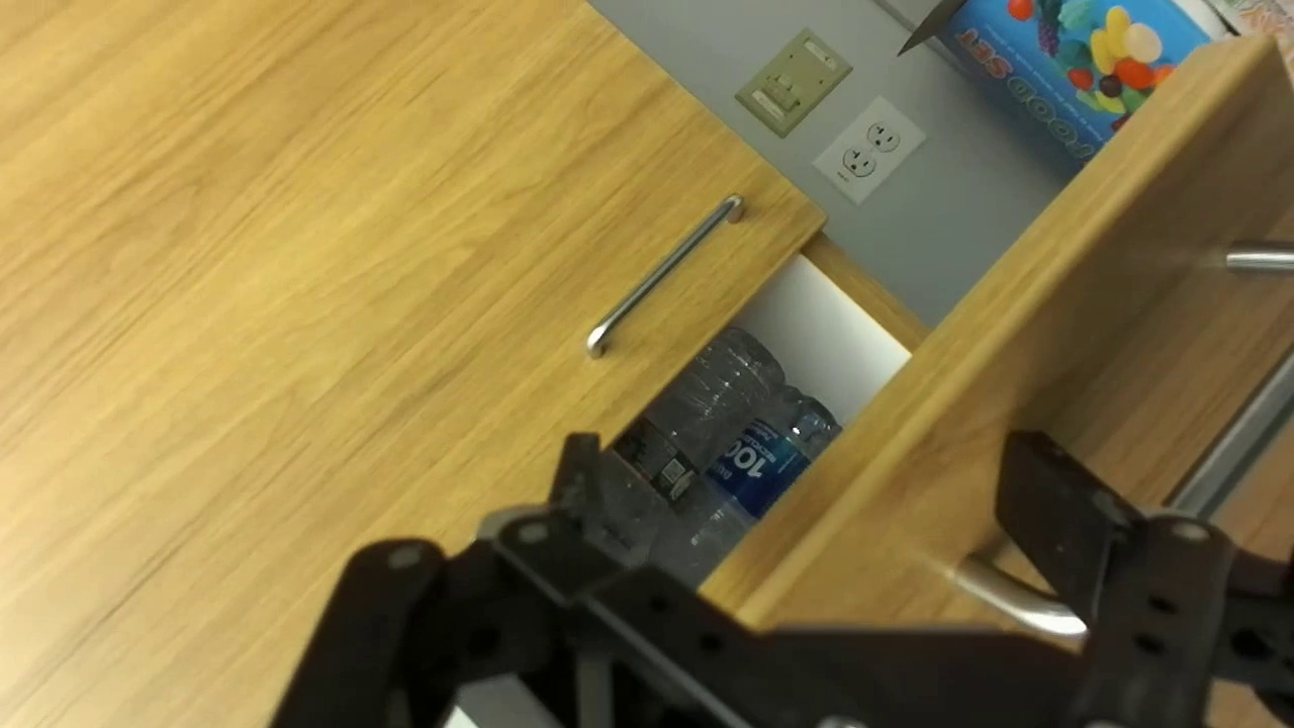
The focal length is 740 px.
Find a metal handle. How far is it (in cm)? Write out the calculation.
Position in the image: (730, 208)
Opposite edges: (587, 351), (742, 197)
Size in pixels = sqrt((742 - 587)^2 + (351 - 197)^2) = 218 px
True size ≈ 10.6 cm
Distance from the camera = focal length * true size / size in pixels = 740 * 10.6 / 218 = 36.0 cm
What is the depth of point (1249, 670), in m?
0.114
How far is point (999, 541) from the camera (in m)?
0.163
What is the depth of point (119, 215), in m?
0.381
